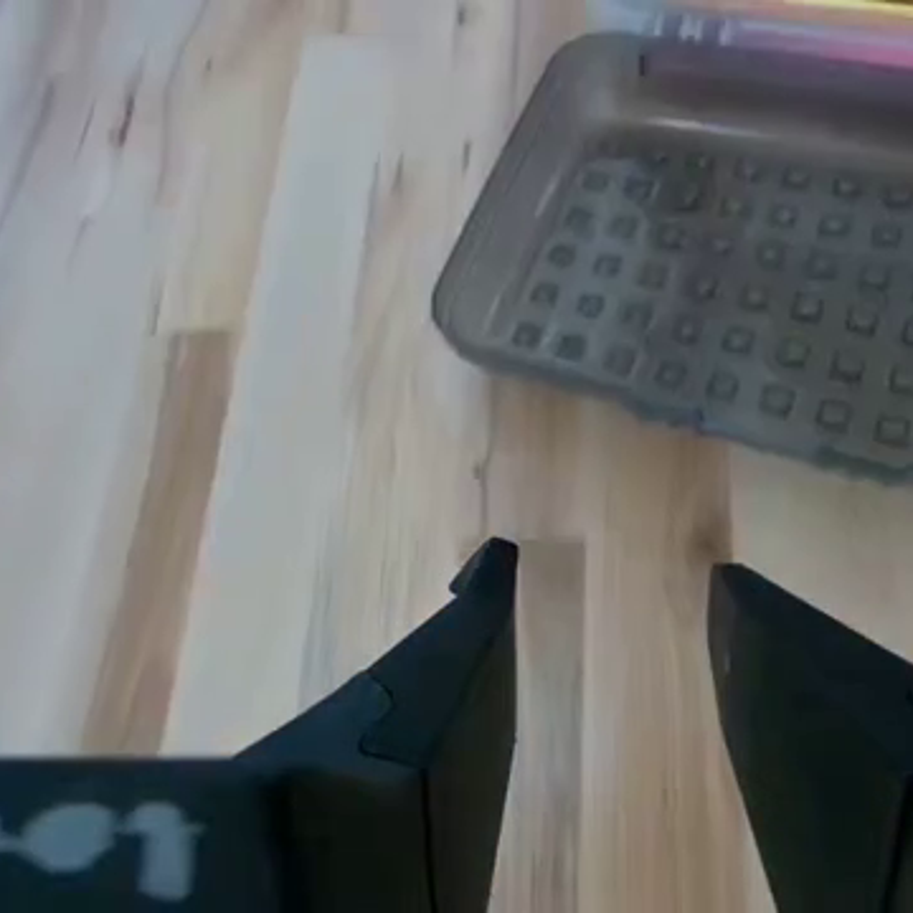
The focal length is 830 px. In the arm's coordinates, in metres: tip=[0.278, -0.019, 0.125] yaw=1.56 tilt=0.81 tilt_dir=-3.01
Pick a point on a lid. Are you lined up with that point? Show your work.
Lid: pixel (861, 280)
Going straight down, the gripper lands at: (660, 742)
Offset right in the picture ≈ 0.075 m
Offset up in the picture ≈ 0.142 m
Picture right, in the arm's axes = (cos(yaw), sin(yaw)) = (cos(1.56), sin(1.56)) = (0.011, 1.000)
Picture up, in the arm's axes = (-sin(yaw), cos(yaw)) = (-1.000, 0.011)
Move = offset right × picture right + offset up × picture up = 0.075 × (0.011, 1.000) + 0.142 × (-1.000, 0.011) = (-0.141, 0.077) m
New position = tip + move = (0.278, -0.019) + (-0.141, 0.077) = (0.137, 0.058) m
Length of the move = √((-0.141)² + 0.077²) = 0.161 m
Lined up (within 0.02 m)? 0.161 ≥ 0.02, so no
